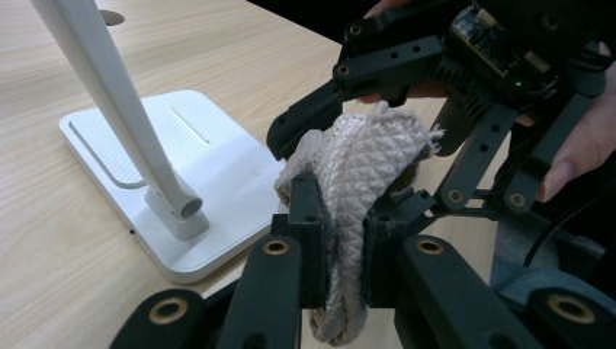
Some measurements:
[request] how much farther is the point at x=487, y=60 compared to the beige quilted cloth at pixel x=356, y=175
Give it in inches. Format: JSON
[reply] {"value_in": 2}
[request] Which one is farther, camera-wise: the point at x=25, y=87 or the point at x=285, y=64? Format: JSON
[reply] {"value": "point at x=285, y=64"}
[request] How far is the point at x=156, y=240 from me, looking through this camera? Give it in inches. Format: JSON
[reply] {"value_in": 7}
[request] Let me know the depth of the point at x=61, y=112. Give it in inches. Format: JSON
[reply] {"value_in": 11}
